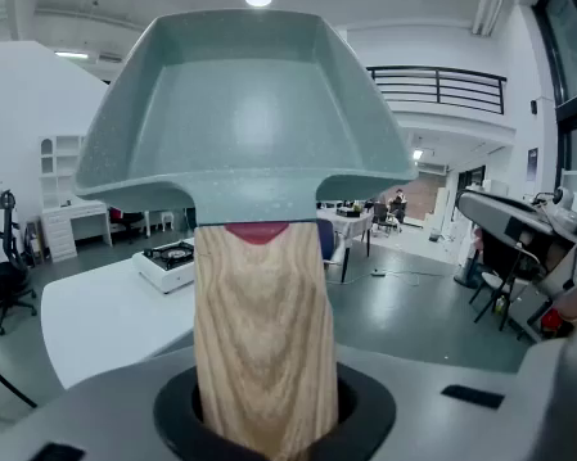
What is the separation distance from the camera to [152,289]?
0.571m

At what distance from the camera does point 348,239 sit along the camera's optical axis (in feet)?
7.328

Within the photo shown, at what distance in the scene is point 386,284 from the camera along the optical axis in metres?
2.509

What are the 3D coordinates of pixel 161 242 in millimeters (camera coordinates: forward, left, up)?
(2911, 2188, -193)

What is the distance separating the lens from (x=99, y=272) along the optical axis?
58.2 centimetres

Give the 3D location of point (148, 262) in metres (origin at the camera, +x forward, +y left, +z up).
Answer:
(0.597, 0.513, -0.118)

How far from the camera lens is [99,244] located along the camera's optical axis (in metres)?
2.358

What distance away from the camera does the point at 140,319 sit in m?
0.431

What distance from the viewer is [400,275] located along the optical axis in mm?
2808

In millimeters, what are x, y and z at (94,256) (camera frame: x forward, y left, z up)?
(1993, 2801, -361)

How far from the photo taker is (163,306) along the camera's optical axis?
0.503 meters

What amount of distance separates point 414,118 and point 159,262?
3.894 m

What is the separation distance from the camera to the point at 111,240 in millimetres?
2419
